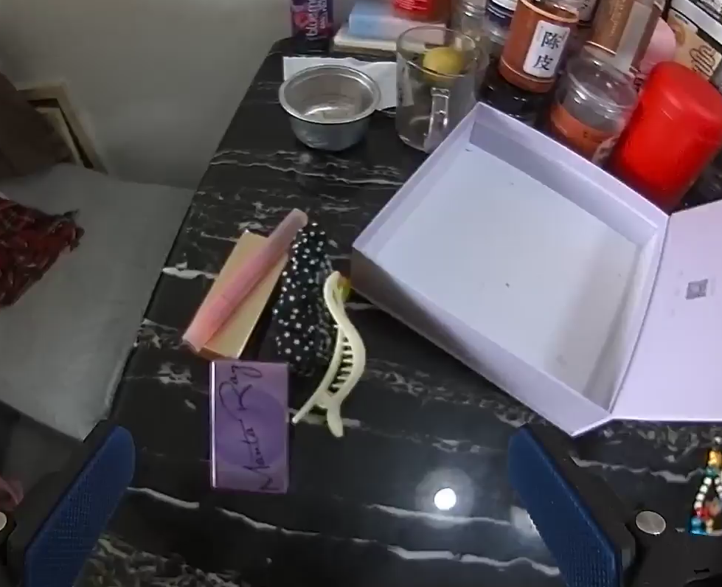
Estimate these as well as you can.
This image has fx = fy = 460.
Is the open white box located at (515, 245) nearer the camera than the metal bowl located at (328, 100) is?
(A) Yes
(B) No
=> A
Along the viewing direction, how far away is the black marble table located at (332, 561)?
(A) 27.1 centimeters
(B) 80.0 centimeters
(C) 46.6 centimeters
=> A
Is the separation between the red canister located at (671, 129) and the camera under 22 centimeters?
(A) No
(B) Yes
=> A
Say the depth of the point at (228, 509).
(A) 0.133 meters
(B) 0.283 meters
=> B
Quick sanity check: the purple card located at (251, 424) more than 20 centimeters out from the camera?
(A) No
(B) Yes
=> B
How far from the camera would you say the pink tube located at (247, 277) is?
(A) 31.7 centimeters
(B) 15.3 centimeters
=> A
